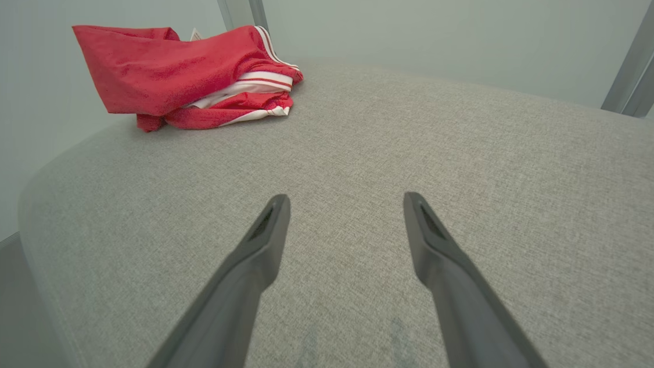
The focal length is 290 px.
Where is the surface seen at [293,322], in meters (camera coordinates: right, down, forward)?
(-0.020, 0.082, 0.169)

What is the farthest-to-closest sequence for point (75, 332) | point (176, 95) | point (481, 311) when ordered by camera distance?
point (176, 95) > point (75, 332) > point (481, 311)

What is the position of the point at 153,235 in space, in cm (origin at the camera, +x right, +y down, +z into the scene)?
(-14.6, 4.3, 24.1)

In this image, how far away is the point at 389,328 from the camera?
0.511 ft

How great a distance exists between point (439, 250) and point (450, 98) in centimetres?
29.9

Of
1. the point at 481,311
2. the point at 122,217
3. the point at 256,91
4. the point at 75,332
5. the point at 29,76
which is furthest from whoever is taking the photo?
the point at 29,76

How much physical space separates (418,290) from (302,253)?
7.9cm

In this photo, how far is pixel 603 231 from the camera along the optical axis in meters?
0.173

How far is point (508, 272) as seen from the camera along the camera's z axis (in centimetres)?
16.4

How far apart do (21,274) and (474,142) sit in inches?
17.29

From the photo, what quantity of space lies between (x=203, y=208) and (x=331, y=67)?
32.1 cm

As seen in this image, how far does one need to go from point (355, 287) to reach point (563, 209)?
0.153 meters

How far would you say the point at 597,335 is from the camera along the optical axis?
0.134 meters

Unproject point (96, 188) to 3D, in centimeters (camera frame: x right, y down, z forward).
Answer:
(-24.6, 0.5, 30.4)

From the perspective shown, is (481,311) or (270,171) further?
(270,171)

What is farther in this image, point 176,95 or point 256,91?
point 256,91

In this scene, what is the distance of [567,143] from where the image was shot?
242mm

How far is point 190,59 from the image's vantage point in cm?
33.4

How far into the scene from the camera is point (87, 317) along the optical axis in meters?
0.207

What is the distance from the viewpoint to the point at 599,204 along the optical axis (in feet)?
0.614

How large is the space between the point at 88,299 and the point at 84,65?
0.699 m

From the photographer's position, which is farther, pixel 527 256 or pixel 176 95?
pixel 176 95

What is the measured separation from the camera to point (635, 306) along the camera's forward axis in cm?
13.9
